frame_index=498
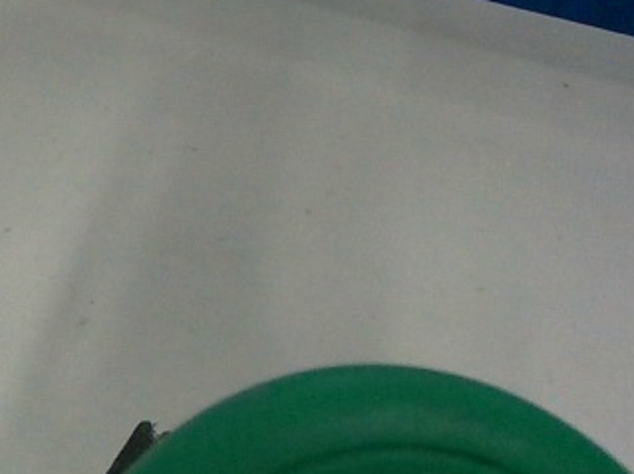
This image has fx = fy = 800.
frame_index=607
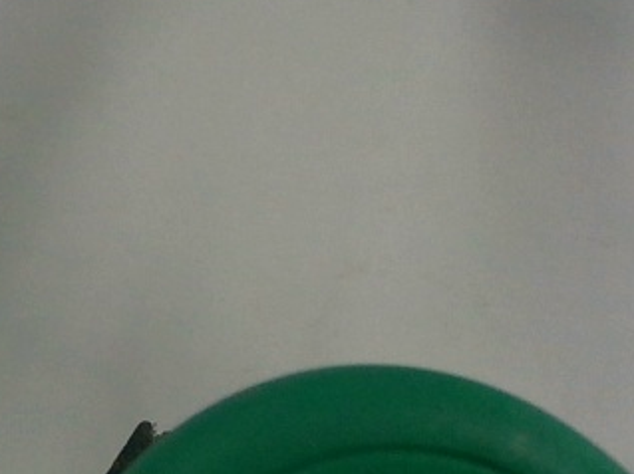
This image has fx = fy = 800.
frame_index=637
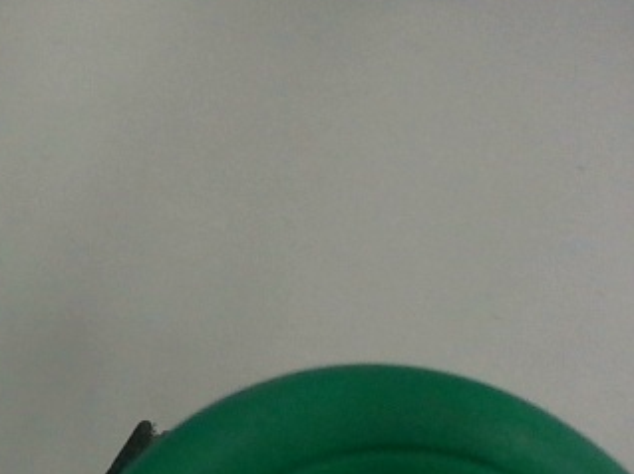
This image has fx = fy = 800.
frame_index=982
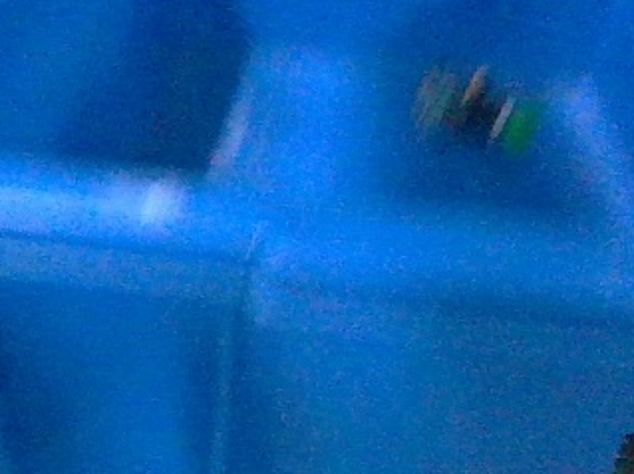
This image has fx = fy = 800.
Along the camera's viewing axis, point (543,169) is 55 cm out.
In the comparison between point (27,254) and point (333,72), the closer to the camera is point (27,254).
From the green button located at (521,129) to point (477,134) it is 3 cm.
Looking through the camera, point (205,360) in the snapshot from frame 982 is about 20 cm away.
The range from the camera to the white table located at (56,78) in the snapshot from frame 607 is 31 cm.
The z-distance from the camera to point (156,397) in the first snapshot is 23 cm.
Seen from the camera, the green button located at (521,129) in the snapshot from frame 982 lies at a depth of 55 cm.
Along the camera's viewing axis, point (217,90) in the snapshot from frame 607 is 32 cm out.
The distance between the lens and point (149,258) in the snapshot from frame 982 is 17 cm.
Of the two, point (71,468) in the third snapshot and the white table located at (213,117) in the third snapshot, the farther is the white table located at (213,117) in the third snapshot.
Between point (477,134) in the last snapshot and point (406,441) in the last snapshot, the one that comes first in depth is point (406,441) in the last snapshot.
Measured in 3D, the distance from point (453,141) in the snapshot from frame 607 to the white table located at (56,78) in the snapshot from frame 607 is 16 cm.
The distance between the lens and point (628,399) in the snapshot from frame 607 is 27 cm.
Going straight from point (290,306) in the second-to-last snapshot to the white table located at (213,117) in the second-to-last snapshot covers 9 cm.
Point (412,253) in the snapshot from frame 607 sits 28 cm from the camera.
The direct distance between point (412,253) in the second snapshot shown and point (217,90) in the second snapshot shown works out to 10 cm.
